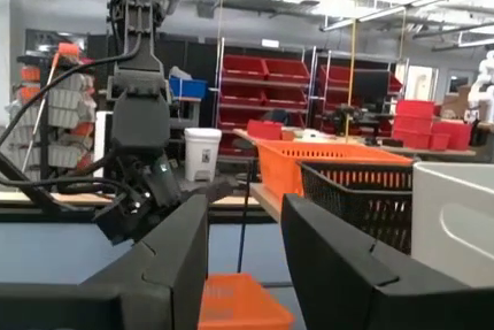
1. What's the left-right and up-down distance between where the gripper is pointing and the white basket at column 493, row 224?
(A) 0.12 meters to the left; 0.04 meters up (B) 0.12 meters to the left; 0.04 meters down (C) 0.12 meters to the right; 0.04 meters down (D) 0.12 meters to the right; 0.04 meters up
C
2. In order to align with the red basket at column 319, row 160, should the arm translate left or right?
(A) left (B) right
B
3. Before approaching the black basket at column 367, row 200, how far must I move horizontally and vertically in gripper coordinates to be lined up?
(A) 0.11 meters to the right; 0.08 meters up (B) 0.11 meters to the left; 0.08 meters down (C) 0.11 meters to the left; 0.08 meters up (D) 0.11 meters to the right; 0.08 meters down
D
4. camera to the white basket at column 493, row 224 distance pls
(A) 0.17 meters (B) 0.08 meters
A
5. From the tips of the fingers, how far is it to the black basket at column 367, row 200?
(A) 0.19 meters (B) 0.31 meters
A
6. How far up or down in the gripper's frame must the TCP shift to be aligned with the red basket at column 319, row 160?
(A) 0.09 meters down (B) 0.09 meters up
A
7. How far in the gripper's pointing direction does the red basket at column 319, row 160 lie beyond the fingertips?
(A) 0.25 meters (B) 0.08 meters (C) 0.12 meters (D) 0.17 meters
A
